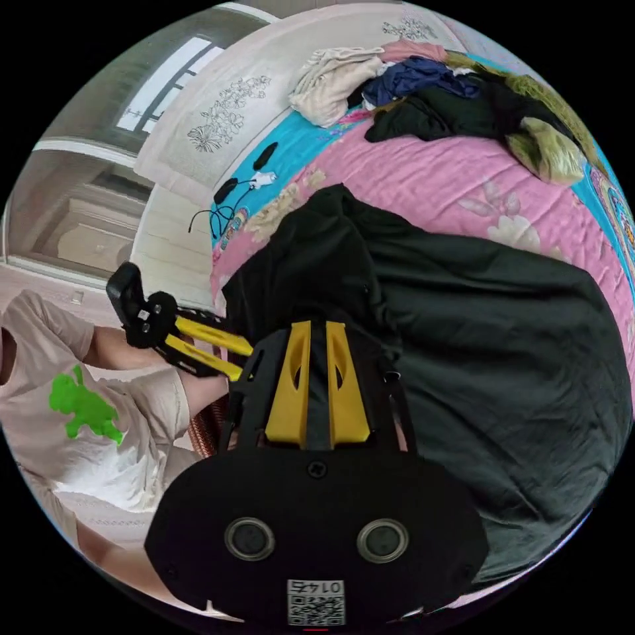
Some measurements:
**Question:** please estimate depth for pixel (270, 221)
Give it in centimetres. Format: JSON
**Answer:** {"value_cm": 43.7}

**Question:** For this photo, is pixel (464, 290) or pixel (249, 265) closer to the camera? Format: JSON
**Answer:** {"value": "pixel (464, 290)"}

**Question:** If you measured from the camera, would pixel (372, 219) or pixel (219, 292) be closer? Format: JSON
**Answer:** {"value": "pixel (372, 219)"}

**Question:** Pixel (313, 178) — depth, in centimetres? Format: JSON
**Answer:** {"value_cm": 37.3}

**Question:** Give me the range from the camera to pixel (348, 284). Give it in centimetres. Format: JSON
**Answer:** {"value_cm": 23.6}

**Question:** Please estimate how far pixel (313, 178) lies from pixel (219, 292). Give it in centimetres. Format: JSON
**Answer:** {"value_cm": 43.0}

